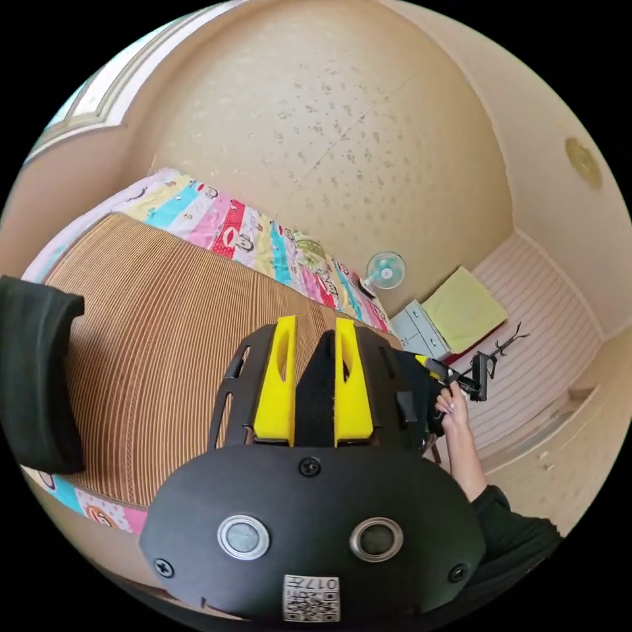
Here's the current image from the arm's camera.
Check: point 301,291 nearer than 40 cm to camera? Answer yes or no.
no
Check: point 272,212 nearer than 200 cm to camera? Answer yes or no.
yes
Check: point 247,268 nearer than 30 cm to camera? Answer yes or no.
no
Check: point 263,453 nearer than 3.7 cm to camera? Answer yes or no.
no
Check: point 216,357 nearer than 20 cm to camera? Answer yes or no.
no
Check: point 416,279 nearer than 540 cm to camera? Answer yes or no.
yes
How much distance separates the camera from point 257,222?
about 114.0 cm
